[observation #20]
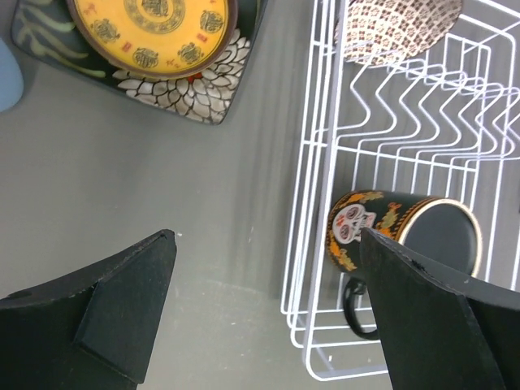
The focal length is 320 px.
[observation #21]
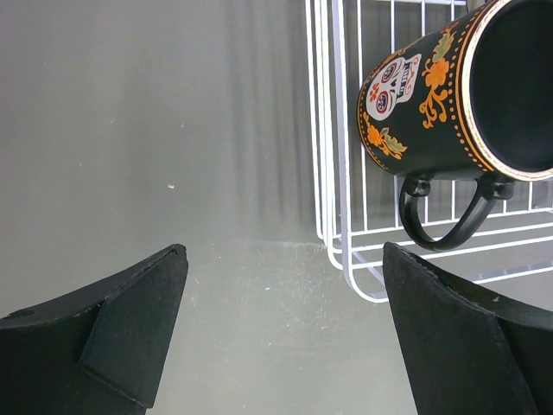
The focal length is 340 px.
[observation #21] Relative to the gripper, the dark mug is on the right.
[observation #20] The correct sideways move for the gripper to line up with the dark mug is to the right.
